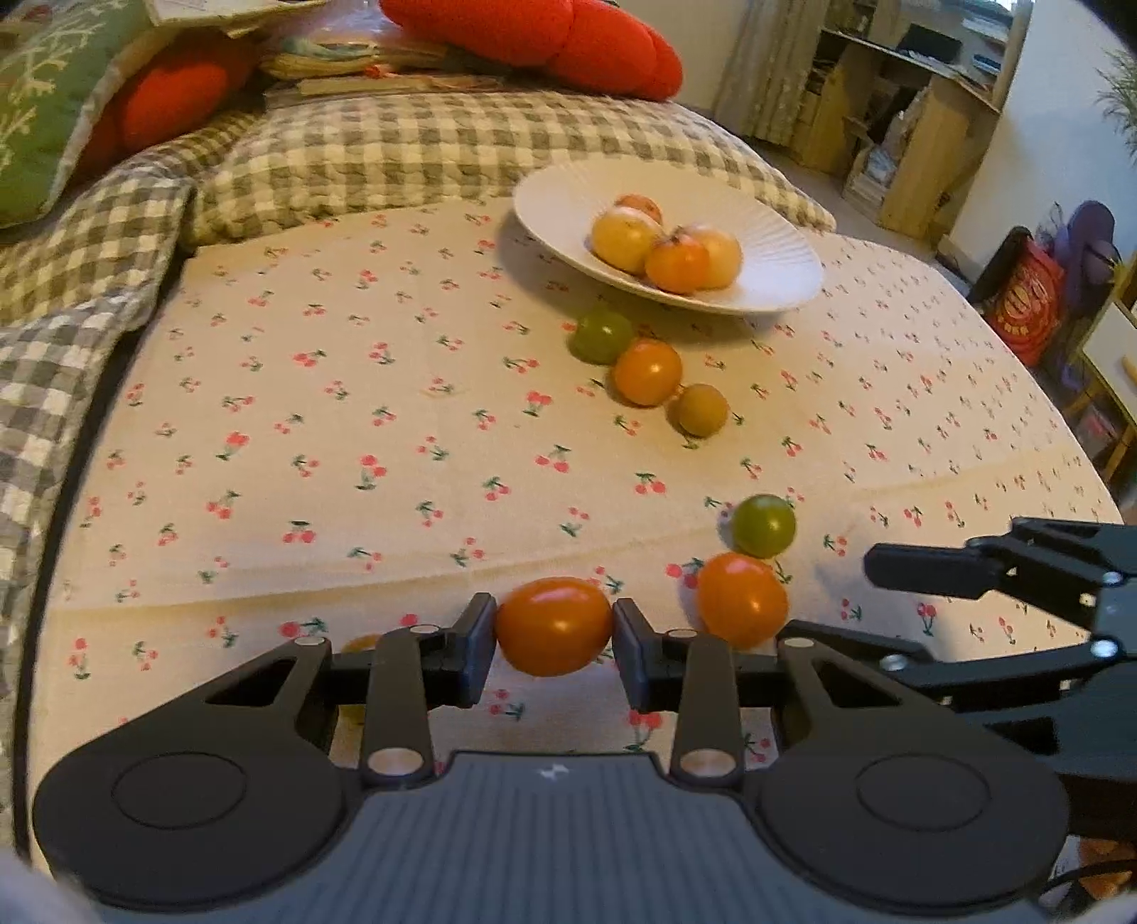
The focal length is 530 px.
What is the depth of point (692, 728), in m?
0.07
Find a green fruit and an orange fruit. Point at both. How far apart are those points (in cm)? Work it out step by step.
Green fruit: at (764, 527), depth ~ 20.4 cm
Orange fruit: at (555, 626), depth ~ 13.6 cm
Difference across the image ~ 8.8 cm
Depth difference = 20.4 - 13.6 = 6.8 cm
Total distance = sqrt(difference across the image**2 + depth difference**2) = sqrt(8.8**2 + 6.8**2) = 11.1 cm
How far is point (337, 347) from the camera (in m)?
0.27
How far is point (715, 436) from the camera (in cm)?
25.7
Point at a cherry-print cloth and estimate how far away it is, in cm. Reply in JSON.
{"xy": [320, 463], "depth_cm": 22.1}
